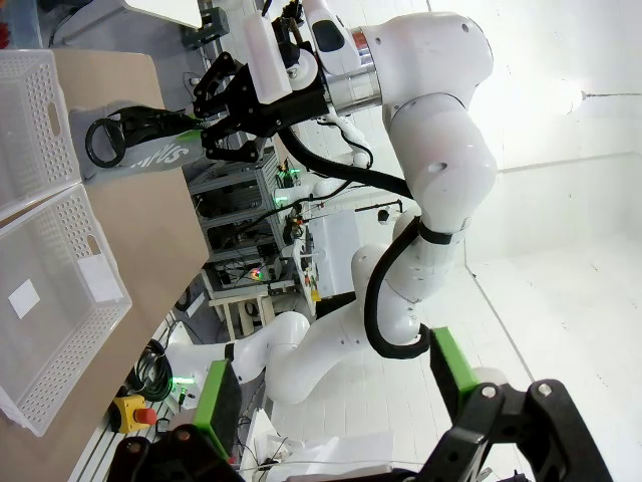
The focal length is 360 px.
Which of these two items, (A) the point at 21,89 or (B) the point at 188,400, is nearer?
(A) the point at 21,89

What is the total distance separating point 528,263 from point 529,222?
16.45 inches

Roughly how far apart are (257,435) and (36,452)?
841 mm

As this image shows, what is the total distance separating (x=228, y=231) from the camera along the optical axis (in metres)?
2.680

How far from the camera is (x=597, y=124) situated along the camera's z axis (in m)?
2.698

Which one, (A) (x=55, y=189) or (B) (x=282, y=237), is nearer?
(A) (x=55, y=189)

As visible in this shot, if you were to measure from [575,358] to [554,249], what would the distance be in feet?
5.451

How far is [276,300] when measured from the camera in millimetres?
2952

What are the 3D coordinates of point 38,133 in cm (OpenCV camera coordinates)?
(-40.8, -17.2, 41.0)

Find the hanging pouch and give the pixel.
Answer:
[167, 156]

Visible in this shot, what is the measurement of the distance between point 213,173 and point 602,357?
9.715ft

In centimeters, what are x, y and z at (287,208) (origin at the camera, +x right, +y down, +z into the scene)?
(-17.7, -27.1, 242.0)

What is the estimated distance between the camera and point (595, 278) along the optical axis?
8.335 feet

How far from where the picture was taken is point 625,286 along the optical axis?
2.266 m

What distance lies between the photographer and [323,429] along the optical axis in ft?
7.335

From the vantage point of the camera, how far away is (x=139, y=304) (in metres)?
0.677

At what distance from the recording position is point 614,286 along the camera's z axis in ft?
7.663
